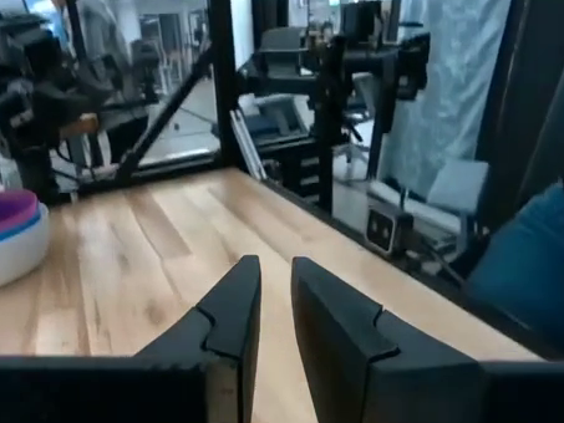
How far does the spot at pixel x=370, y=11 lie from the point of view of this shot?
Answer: 80.4 cm.
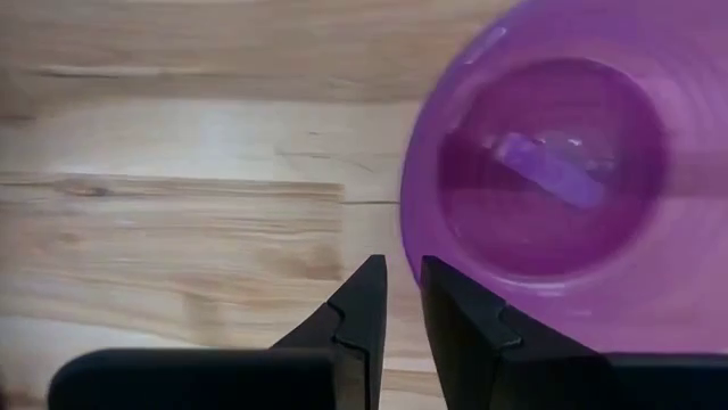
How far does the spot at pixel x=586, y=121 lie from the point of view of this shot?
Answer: 14.3 cm.
